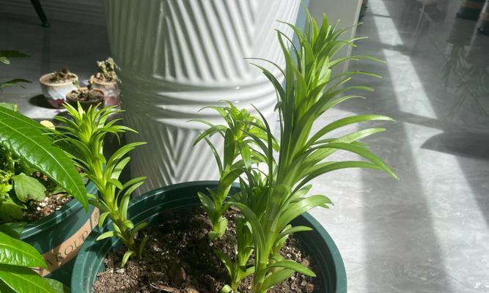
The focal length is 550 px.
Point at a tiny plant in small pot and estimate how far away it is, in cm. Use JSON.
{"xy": [106, 81], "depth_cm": 95.5}
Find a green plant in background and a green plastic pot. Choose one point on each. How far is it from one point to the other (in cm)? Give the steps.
Green plant in background: at (103, 169), depth ≈ 48.8 cm
Green plastic pot: at (61, 236), depth ≈ 51.8 cm
Offset across the image ≈ 8.0 cm
Depth offset = 51.8 - 48.8 = 3.0 cm
Straight-line distance = √(offset across the image² + depth offset²) = √(8.0² + 3.0²) = 8.5 cm
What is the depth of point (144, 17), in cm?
51.4
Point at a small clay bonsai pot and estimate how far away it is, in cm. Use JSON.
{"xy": [56, 89], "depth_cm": 93.4}
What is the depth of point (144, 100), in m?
0.564
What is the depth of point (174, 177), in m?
0.607
